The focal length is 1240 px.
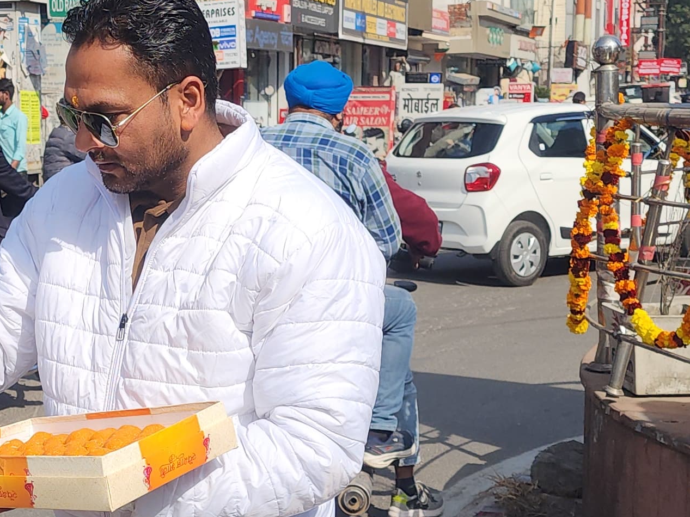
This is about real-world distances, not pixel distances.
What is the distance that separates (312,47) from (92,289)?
89.0ft

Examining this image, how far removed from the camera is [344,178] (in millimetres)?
5167

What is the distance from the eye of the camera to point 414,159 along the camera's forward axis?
1222 centimetres

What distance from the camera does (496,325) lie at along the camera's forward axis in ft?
33.9

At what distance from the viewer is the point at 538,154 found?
12014 millimetres

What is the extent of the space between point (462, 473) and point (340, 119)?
9.53 meters

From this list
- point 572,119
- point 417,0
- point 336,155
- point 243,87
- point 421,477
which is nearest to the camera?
point 336,155

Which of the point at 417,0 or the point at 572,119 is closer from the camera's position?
the point at 572,119

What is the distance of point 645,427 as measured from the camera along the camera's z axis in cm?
434

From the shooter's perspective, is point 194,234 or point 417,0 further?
point 417,0

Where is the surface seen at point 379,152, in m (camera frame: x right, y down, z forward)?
(0.47, -1.57, 18.81)

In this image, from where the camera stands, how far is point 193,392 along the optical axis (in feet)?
6.94

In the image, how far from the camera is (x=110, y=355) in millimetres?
2195

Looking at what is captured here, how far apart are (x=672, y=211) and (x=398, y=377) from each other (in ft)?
20.4

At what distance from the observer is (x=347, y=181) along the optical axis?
5.17m

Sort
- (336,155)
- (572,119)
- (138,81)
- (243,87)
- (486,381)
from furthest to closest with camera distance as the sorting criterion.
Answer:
1. (243,87)
2. (572,119)
3. (486,381)
4. (336,155)
5. (138,81)

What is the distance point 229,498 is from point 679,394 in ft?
10.5

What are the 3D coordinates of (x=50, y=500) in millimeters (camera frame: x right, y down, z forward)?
(-429, 354, 1771)

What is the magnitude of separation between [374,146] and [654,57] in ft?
178

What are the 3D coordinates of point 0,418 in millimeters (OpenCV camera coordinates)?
(-1929, 901, 6770)

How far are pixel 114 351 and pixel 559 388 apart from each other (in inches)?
250

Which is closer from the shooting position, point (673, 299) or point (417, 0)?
point (673, 299)

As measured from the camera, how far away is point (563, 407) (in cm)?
778
